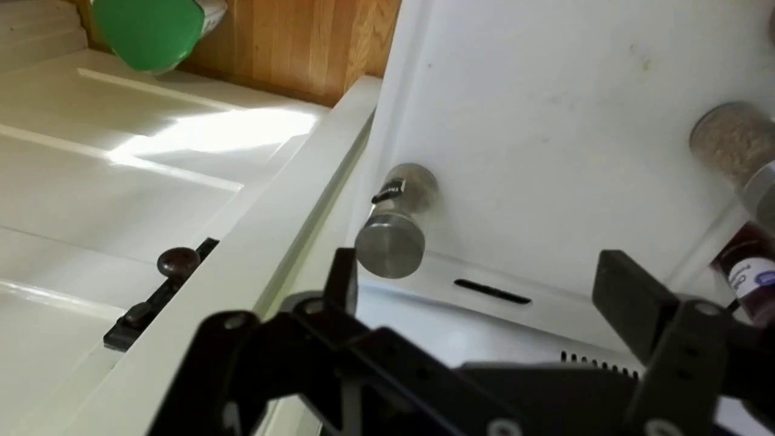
Question: To set a block down between the dark knob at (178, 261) and the jar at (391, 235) in the image, which side of the dark knob should it go on, right or left?
Answer: Right

Question: Would a depth camera at this viewpoint give the jar a greater depth reading than the dark knob?
Answer: No

Question: In photo terms, if a rope tied to the dark knob is pulled leftwards, does the dark knob move away from the centre or toward the centre?
Answer: Away from the centre

Question: Subtracting the camera distance of the dark knob from that of the jar, is the result negative or positive?
Answer: Negative

